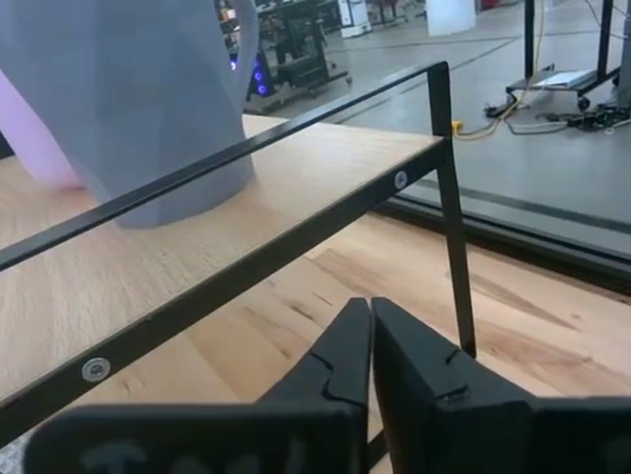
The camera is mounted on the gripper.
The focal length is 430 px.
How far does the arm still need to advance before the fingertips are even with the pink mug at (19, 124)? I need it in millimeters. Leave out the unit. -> 148
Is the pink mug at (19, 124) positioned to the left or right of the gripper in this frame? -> left
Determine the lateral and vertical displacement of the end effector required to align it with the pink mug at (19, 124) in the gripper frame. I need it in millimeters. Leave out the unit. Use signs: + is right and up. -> -183, 33
